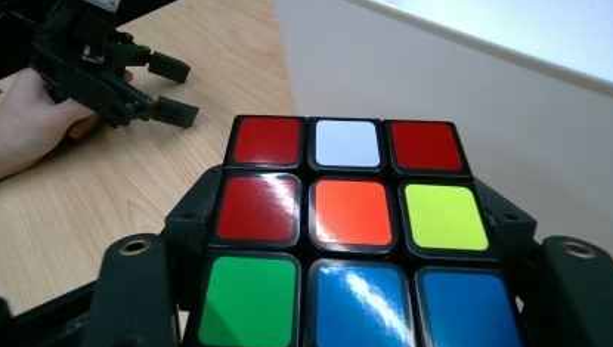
Query: The point at (545, 71) — depth? Tell me briefly.
Result: It's about 0.107m away.
Query: I'm trying to figure out how much farther back the point at (213, 133) is than the point at (448, 111). Any idea? Tell me briefly.
Result: The gap is 0.168m.
Query: how far the point at (573, 216) from the point at (448, 111)
Tell me briefly.
Result: Best guess: 0.069m.
Query: In this picture, how far from the camera is the point at (251, 260)? Tell me briefly.
Result: That's 0.063m.
Query: checking depth order, the point at (93, 210) or the point at (573, 216) nearer the camera? Tell me briefly.
Result: The point at (573, 216) is nearer.
Query: Between the point at (93, 210) and the point at (213, 133), how far is it? Tell me briefly.
Result: Approximately 0.123m.
Query: The point at (362, 236) is less than 0.1m from camera, true?
Result: Yep.
